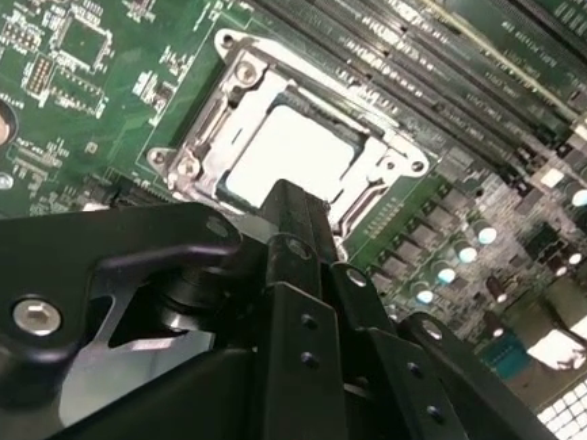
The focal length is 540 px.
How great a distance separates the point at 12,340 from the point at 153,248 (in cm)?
3.5

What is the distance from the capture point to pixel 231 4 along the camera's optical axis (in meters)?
0.20

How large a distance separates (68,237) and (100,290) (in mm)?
10

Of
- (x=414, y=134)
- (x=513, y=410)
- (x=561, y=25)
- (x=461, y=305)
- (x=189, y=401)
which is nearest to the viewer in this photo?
(x=189, y=401)

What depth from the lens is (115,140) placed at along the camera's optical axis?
22.3 centimetres

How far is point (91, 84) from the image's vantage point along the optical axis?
0.21 m

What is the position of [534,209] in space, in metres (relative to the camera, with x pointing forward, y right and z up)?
(0.251, 0.109, 0.005)

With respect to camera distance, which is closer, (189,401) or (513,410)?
(189,401)

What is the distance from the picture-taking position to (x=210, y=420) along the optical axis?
0.07 metres

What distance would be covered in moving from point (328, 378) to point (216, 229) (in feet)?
0.14

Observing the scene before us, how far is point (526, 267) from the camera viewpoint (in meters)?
0.27

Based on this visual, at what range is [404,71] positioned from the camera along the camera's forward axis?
21.2 cm

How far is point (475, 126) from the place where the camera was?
225mm

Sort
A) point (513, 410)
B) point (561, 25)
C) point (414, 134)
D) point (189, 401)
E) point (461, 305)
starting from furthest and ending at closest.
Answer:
point (461, 305) → point (414, 134) → point (561, 25) → point (513, 410) → point (189, 401)

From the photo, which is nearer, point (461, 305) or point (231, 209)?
point (231, 209)

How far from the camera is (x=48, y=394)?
6.9 centimetres

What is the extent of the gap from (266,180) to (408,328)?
4.72 inches

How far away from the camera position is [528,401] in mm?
273

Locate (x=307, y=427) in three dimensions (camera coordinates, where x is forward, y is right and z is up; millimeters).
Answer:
(71, 2, -28)

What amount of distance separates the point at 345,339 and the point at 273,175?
126mm

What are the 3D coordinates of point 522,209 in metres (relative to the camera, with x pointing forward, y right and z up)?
(0.249, 0.103, 0.005)

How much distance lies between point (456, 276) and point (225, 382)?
20.6cm

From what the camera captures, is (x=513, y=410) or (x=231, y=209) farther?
(x=231, y=209)
